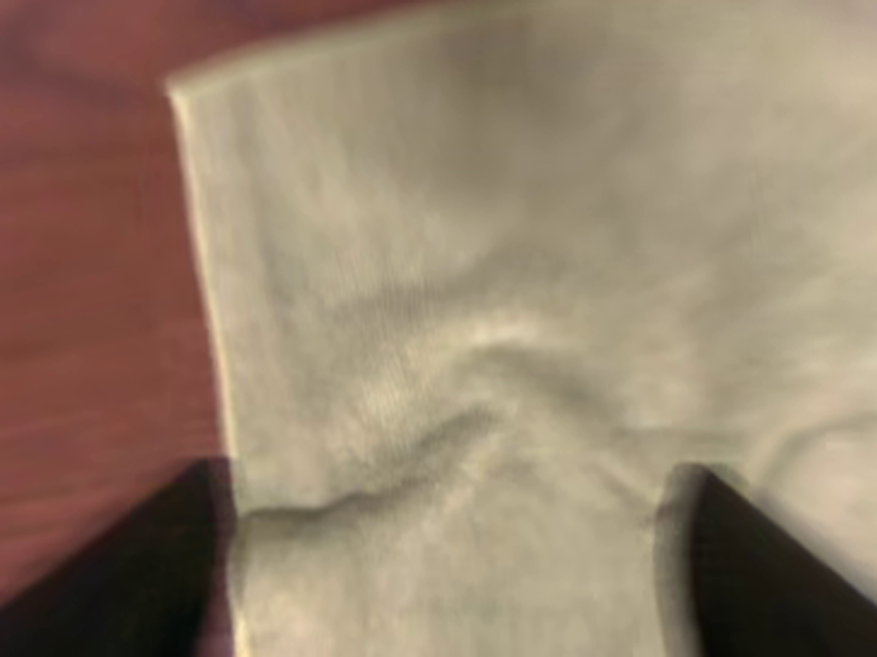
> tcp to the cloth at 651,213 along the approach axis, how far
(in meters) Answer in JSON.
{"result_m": 0.162}
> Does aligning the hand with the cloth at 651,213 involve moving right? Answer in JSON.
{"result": true}
